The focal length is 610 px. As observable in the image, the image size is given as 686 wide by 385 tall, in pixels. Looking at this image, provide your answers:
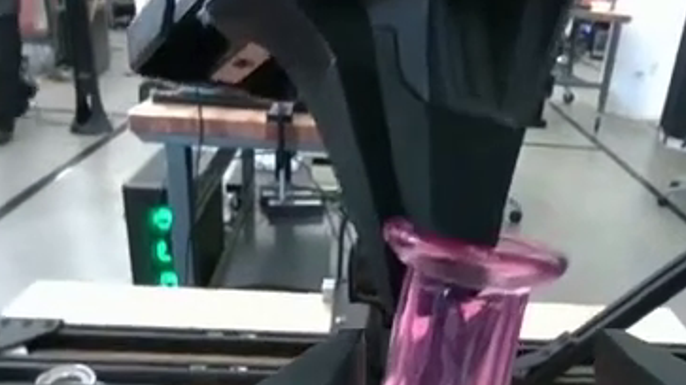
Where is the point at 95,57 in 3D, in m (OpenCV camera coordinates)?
(-1.593, -0.871, 4.375)

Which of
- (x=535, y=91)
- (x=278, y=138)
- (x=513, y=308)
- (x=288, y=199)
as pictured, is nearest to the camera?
(x=513, y=308)

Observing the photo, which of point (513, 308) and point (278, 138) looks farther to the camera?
point (278, 138)

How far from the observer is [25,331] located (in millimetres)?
614

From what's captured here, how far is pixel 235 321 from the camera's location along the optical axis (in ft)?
2.195

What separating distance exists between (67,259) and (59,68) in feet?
9.998

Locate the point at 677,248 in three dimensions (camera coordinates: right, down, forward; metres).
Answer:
(1.726, 0.279, 2.940)

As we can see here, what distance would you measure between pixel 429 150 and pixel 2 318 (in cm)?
64.5

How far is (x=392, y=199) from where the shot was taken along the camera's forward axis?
12.2 cm

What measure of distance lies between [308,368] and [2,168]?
3788 mm

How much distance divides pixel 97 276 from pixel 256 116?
4.101 ft

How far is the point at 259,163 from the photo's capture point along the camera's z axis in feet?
9.173

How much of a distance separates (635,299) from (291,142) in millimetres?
1081

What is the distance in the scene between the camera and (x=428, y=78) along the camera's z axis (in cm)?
11.0

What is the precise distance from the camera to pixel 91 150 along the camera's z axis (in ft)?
12.612

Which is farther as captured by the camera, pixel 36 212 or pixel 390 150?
pixel 36 212

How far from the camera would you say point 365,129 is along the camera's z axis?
12.6cm

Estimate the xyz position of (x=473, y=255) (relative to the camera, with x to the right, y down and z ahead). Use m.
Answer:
(0.022, 0.011, 0.101)

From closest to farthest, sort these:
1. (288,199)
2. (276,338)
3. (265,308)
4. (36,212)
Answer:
(276,338) < (265,308) < (288,199) < (36,212)

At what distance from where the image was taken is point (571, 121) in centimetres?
523.0

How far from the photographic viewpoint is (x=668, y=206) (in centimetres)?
350.5

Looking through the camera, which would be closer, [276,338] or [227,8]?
[227,8]

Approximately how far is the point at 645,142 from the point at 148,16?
5.202 m
